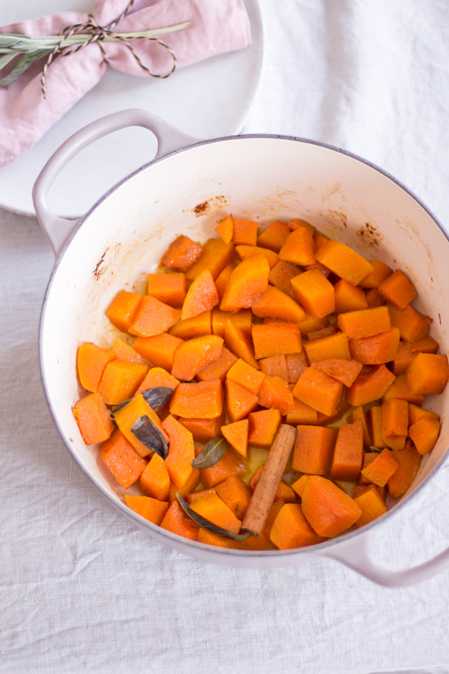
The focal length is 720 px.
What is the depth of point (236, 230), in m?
0.537
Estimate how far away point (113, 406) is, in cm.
49.9
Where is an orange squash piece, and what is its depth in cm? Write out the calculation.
Location: (178, 451)
Edge pixels: (173, 416), (182, 486)
Span in pixels = sqrt((182 - 173)**2 + (486 - 416)**2) = 71 px
Physical span ~ 4.6 cm
Depth = focal length * physical span / span in pixels = 720 * 4.6 / 71 = 46.6 cm
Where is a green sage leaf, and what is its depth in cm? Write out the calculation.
Location: (207, 522)
Edge pixels: (176, 496), (245, 540)
Span in pixels = sqrt((245 - 176)**2 + (540 - 496)**2) = 82 px
Physical span ~ 5.2 cm
Depth = focal length * physical span / span in pixels = 720 * 5.2 / 82 = 45.7 cm
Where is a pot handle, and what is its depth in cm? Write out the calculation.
Location: (83, 141)
Edge pixels: (36, 211), (156, 115)
Span in pixels = sqrt((156 - 36)**2 + (211 - 115)**2) = 154 px
Physical span ~ 9.5 cm
Depth = focal length * physical span / span in pixels = 720 * 9.5 / 154 = 44.4 cm
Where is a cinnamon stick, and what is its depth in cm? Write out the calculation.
Location: (268, 481)
Edge pixels: (249, 532), (288, 426)
Span in pixels = sqrt((288 - 249)**2 + (532 - 426)**2) = 113 px
Physical span ~ 7.3 cm
Depth = focal length * physical span / span in pixels = 720 * 7.3 / 113 = 46.5 cm
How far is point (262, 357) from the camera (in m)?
0.513
